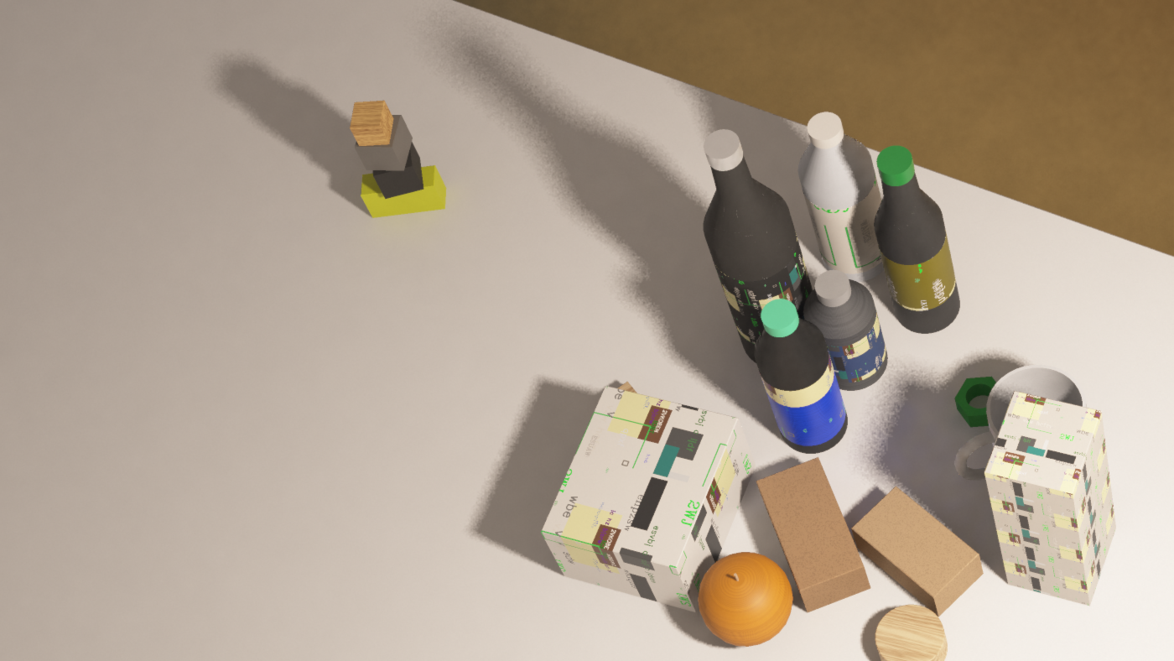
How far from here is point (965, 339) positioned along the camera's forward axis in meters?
2.275

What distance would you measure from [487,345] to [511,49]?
0.353 m

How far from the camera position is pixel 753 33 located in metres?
3.585

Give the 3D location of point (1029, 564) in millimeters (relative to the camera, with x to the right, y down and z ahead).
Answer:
(366, 194, 2088)

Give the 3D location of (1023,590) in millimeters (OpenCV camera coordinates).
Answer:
(369, 219, 2133)

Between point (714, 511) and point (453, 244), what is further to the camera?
point (453, 244)

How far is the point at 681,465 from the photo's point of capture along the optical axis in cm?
217.2

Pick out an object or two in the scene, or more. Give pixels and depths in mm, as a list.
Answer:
- bottle (914, 247): 2171 mm
- box (1051, 497): 1964 mm

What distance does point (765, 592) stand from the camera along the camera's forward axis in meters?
2.113

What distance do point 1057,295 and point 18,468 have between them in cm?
100.3

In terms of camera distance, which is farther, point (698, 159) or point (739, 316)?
point (698, 159)

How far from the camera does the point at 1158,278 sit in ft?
7.419

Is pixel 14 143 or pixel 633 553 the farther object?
pixel 14 143

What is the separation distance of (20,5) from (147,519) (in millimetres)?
698

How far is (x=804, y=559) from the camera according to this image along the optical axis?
7.043 ft

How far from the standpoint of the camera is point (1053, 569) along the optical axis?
81.76 inches

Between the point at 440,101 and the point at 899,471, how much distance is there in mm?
651

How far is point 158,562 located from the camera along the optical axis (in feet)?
7.712
